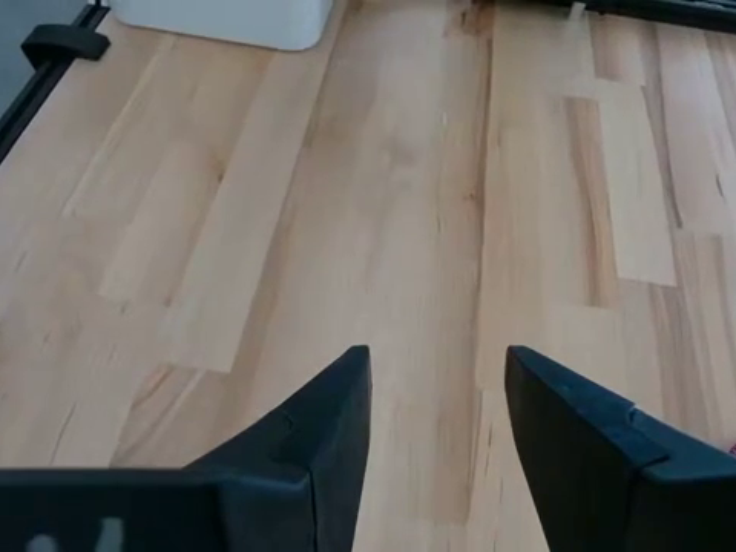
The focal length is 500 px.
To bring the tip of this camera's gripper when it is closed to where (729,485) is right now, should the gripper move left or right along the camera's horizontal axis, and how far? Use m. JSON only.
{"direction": "right", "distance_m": 0.016}

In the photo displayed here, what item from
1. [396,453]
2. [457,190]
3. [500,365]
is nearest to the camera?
[396,453]

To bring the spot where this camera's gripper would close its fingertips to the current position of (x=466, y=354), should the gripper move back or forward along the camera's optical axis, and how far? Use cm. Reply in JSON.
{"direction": "forward", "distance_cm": 18.2}

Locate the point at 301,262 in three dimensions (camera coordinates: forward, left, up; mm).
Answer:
(319, 42, 8)

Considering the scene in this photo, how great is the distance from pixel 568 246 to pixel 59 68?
1.344ft

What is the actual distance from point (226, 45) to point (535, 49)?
0.270 m

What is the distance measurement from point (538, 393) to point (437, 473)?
0.632 ft

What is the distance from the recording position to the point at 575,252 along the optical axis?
330 millimetres

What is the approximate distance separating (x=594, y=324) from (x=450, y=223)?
115mm

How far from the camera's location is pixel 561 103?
40.2cm

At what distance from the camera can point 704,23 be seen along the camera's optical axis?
0.461 m

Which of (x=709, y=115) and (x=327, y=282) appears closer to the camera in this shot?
(x=327, y=282)

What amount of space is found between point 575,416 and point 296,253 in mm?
264

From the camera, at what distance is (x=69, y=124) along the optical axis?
36.9 centimetres

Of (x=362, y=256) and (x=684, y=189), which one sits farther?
(x=684, y=189)

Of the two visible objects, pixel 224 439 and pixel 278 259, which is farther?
pixel 278 259

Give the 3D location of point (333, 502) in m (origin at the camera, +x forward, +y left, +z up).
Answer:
(0.067, 0.005, -0.031)

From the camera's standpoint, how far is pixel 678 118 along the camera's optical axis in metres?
0.399

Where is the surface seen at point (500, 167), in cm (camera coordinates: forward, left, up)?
(36.5, -10.0, 8.1)

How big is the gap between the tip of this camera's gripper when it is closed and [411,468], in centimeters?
17.1

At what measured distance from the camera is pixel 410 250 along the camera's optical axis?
326 mm

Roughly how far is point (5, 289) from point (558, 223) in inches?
13.94

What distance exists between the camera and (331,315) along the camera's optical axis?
301 mm

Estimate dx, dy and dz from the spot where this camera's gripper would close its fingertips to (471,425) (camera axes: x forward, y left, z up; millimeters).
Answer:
(162, -41, -64)

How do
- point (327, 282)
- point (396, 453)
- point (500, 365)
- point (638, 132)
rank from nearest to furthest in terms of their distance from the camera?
point (396, 453), point (500, 365), point (327, 282), point (638, 132)

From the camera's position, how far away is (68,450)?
0.850 feet

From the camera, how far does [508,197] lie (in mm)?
351
